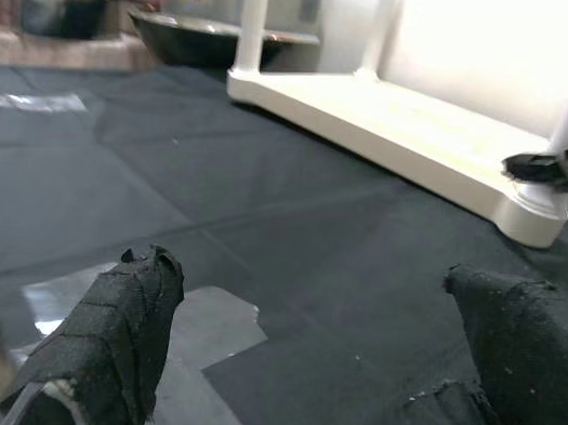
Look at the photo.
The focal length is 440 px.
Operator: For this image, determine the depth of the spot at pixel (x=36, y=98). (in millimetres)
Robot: 457
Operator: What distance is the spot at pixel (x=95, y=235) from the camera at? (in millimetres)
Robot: 266
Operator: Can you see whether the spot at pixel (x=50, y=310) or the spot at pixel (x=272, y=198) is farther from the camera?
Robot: spot at pixel (x=272, y=198)
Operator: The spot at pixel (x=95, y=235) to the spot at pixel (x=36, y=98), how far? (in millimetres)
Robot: 271
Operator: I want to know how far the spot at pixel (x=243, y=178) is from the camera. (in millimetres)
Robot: 382
